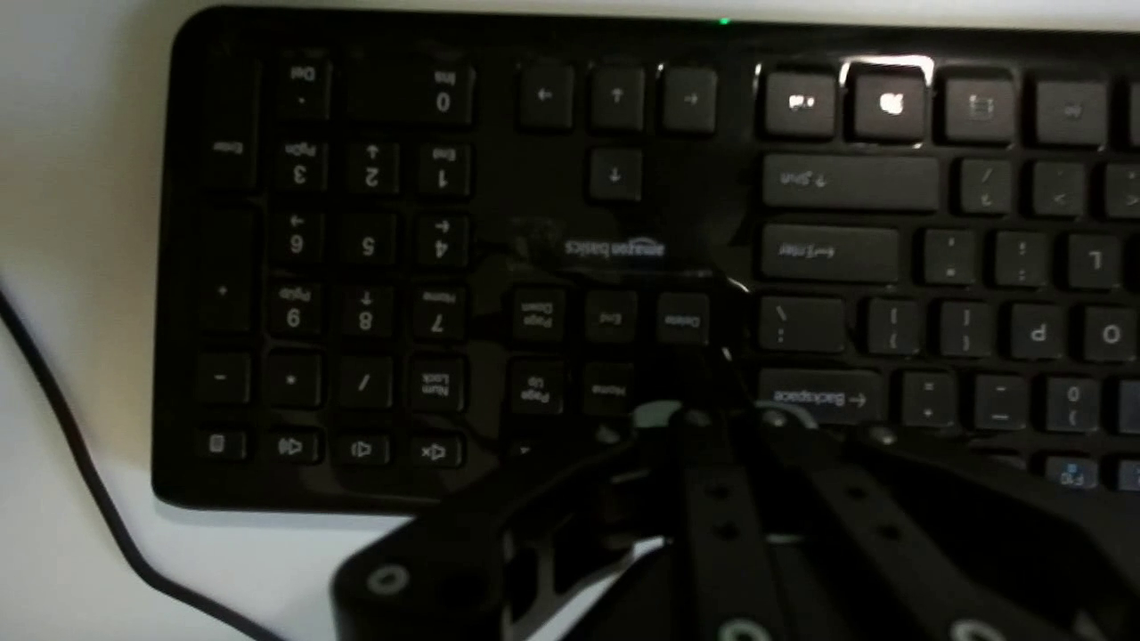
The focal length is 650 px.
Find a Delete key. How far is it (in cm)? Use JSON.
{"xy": [682, 319], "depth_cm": 17.3}
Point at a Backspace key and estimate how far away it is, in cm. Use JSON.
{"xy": [818, 397], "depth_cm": 17.2}
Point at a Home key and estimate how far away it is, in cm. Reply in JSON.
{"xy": [608, 389], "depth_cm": 17.3}
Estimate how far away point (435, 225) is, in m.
0.173
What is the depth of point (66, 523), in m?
0.199
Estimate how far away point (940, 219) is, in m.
0.174
